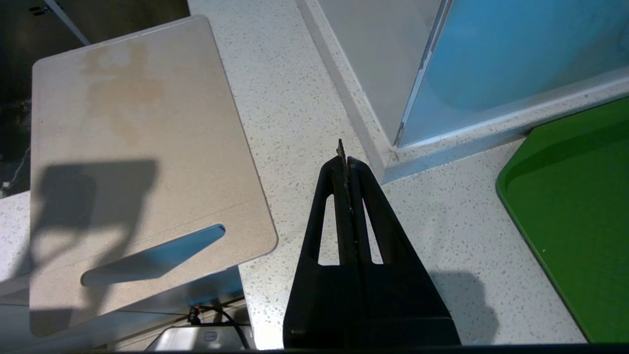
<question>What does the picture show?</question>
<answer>A black gripper is over a speckled white counter, with a stained beige board with a slot in it on the left and a green tray on the right.</answer>
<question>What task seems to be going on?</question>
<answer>Unclear; perhaps approaching the counter items.</answer>
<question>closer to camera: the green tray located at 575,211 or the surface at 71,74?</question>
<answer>the green tray located at 575,211</answer>
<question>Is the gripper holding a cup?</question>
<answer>No, it's not holding a cup.</answer>
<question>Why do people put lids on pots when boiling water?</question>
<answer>A lid traps heat, so the water boils faster.</answer>
